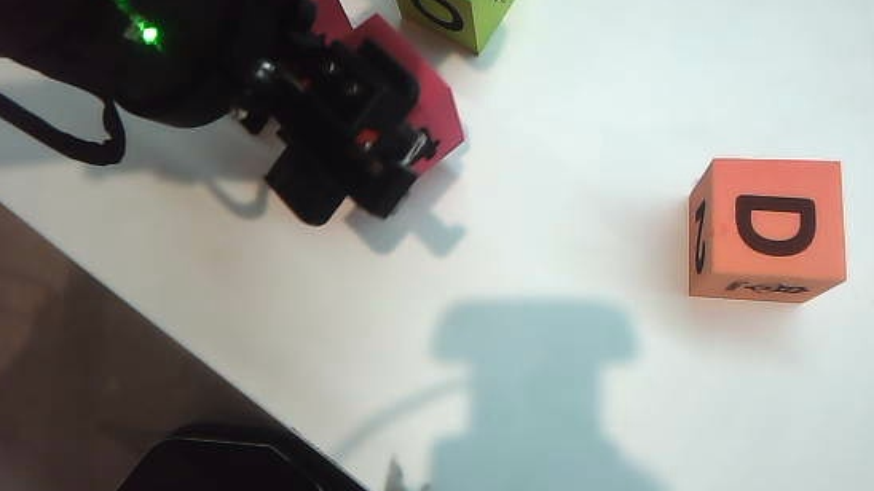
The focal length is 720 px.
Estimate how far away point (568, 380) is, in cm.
33.4
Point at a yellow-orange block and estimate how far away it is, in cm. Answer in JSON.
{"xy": [764, 216], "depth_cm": 29.5}
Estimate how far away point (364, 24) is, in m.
0.31
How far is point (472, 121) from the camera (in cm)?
37.1
